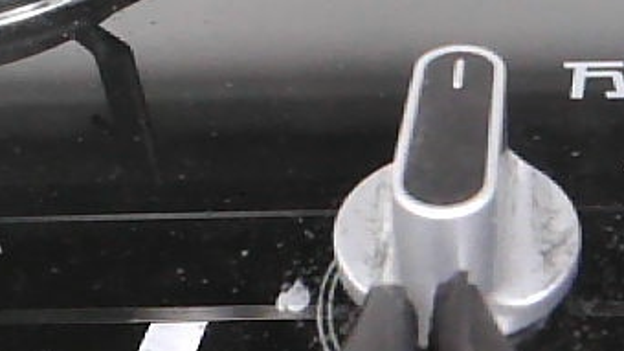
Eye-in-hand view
Operator: Up or down in my own frame, to aim at the silver stove knob at column 459, row 181?
Robot: Up
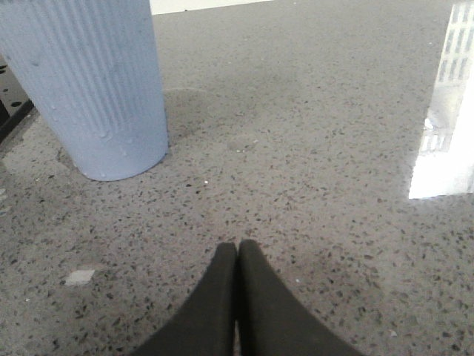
Operator: Up or down in my own frame, to aim at the pale-blue ribbed cup at column 89, row 81?
Robot: Up
